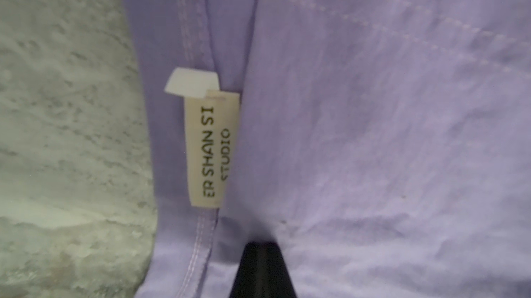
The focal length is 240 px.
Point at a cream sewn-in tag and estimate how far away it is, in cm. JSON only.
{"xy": [212, 114], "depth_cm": 7.6}
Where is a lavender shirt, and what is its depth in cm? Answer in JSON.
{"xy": [410, 49], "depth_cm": 6.6}
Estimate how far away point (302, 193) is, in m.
0.09
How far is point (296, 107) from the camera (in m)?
0.07
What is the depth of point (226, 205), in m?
0.09
